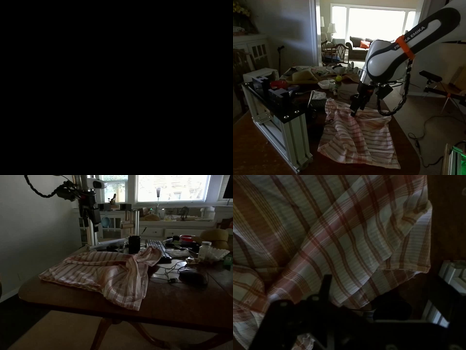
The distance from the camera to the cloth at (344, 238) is 30.3 centimeters.
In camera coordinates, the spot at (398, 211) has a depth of 28.9 centimeters.
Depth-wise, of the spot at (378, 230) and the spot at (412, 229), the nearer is the spot at (378, 230).
